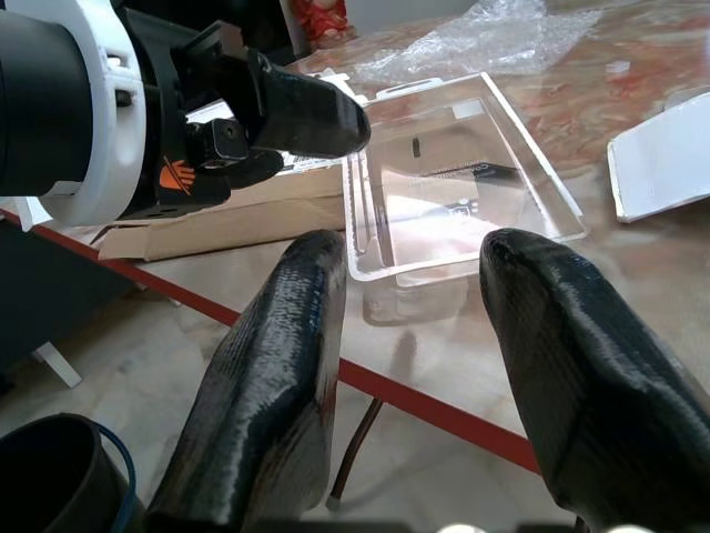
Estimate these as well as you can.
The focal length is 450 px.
<question>Next: depth of pixel column 144, row 201 minus depth of pixel column 594, row 289.</question>
<answer>Along the optical axis, pixel column 144, row 201 is offset behind pixel column 594, row 289 by 0.06 m.</answer>
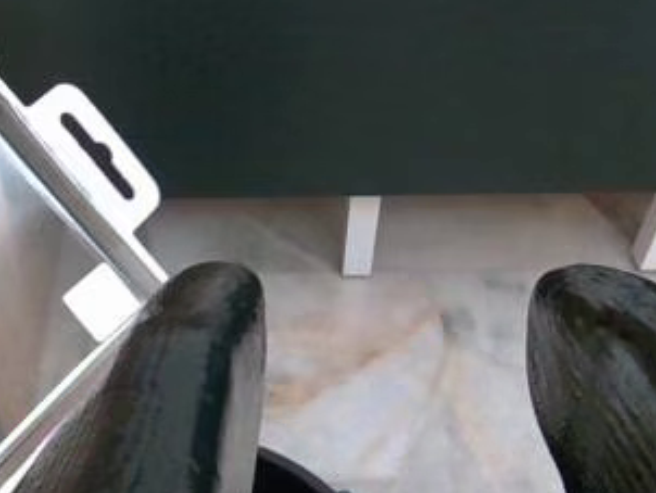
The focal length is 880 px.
<question>Next: depth of pixel column 409, row 487 minus depth of pixel column 164, row 365.</question>
<answer>Along the optical axis, pixel column 409, row 487 is offset behind pixel column 164, row 365 by 0.82 m.</answer>
